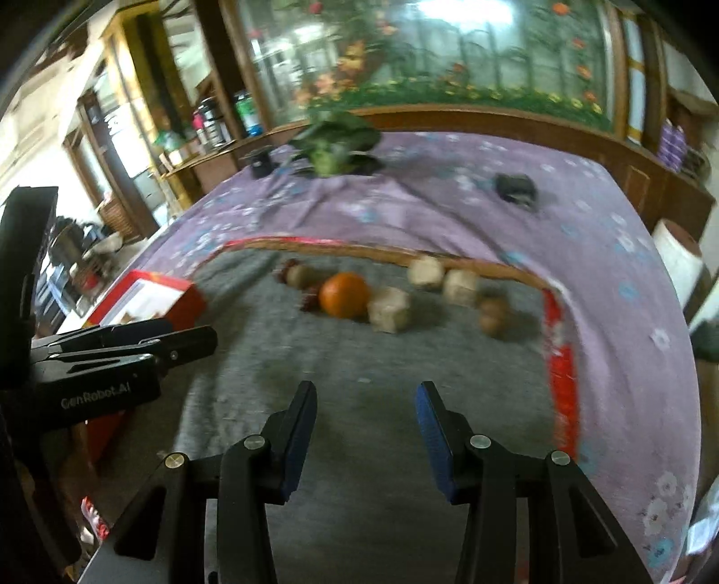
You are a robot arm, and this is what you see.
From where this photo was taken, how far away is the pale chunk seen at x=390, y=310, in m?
0.184 meters
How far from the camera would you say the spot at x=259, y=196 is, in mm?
436 millimeters
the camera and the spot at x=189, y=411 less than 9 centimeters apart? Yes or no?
No
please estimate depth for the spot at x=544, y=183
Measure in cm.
30.7 centimeters
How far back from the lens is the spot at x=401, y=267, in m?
0.230 meters
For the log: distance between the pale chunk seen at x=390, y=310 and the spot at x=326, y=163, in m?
0.314 meters
